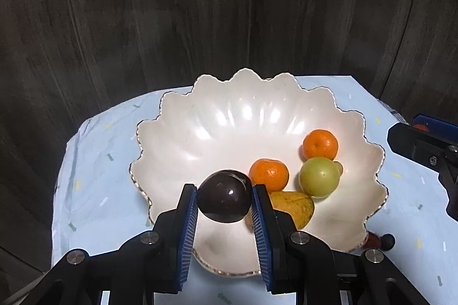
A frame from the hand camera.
### The dark purple round fruit near column 225, row 196 — how wide is it in reality, in cm?
My estimate is 2.5 centimeters.

### How do the dark purple round fruit near column 225, row 196 and the green fruit near column 319, row 177 compare, which is closer to the camera?
The dark purple round fruit, it seems.

### Which has the larger depth value, the yellow pear or the white scalloped bowl?
the white scalloped bowl

